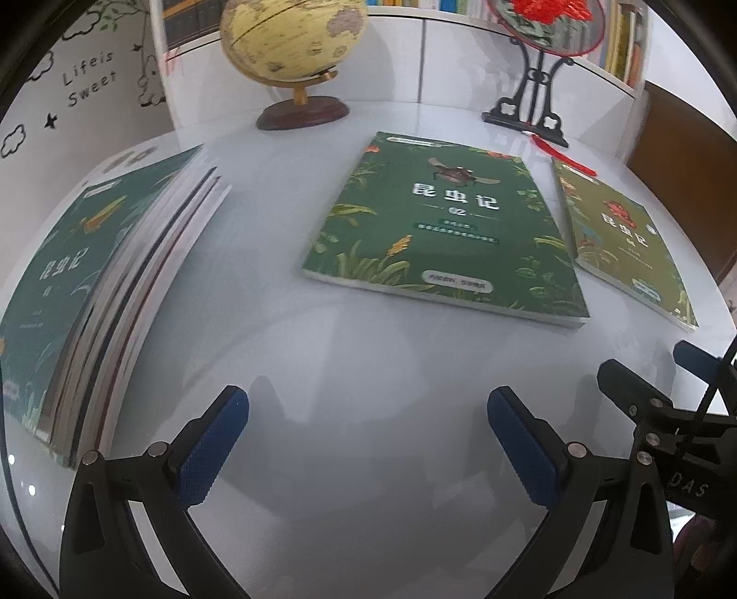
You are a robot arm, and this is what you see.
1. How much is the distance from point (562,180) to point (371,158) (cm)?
About 21 cm.
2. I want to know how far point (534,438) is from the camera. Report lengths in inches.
About 3 in.
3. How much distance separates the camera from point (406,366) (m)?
About 0.12 m.
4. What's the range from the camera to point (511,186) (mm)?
About 208 mm.
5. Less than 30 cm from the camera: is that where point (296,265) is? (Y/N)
Y.
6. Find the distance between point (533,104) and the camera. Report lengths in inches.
About 12 in.
